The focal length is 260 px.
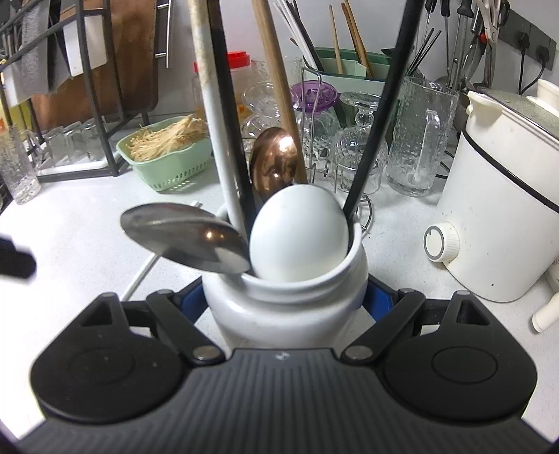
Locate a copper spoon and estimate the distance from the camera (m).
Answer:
[274,161], 0.091 m

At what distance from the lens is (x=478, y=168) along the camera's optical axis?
0.519ft

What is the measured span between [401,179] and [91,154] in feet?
1.710

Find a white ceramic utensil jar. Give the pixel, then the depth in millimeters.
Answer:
[287,300], 84 millimeters

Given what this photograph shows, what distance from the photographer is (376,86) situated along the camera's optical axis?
0.927 feet

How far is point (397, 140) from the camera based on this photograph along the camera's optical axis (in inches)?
11.06

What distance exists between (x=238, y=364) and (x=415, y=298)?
0.211 ft

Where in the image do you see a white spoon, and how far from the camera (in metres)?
(299,232), 0.084 metres

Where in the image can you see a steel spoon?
(185,236)

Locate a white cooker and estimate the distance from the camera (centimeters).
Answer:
[496, 210], 15.4 centimeters

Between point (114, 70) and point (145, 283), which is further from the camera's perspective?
point (114, 70)

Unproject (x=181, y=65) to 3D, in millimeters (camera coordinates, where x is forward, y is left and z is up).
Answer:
(380, 185, 278)

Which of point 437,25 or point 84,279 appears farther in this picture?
point 437,25

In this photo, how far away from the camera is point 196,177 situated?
323mm

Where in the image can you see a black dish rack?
(88, 78)

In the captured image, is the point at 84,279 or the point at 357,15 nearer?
the point at 84,279

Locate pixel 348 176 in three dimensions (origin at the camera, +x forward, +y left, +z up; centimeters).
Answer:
(28.0, -7.4, 4.8)

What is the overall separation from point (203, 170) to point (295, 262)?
28.3cm

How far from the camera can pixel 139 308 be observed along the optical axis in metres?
0.075

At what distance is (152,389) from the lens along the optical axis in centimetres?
4.0

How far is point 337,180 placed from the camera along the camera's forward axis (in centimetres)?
29.1

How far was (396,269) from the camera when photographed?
22.0 cm

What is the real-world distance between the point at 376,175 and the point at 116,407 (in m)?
0.287
